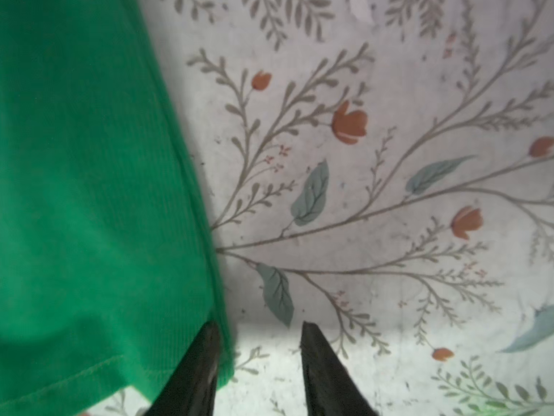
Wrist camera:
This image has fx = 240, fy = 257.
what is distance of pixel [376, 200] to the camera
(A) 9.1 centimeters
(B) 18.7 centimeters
A
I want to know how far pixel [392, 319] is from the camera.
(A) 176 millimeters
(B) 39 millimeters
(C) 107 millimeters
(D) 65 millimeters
C
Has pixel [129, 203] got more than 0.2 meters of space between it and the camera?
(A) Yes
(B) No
B
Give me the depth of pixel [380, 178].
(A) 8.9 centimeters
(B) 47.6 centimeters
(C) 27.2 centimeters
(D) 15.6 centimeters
A
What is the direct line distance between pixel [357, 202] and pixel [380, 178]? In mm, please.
11 millimeters
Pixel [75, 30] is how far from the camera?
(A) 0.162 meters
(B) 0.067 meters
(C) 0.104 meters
B
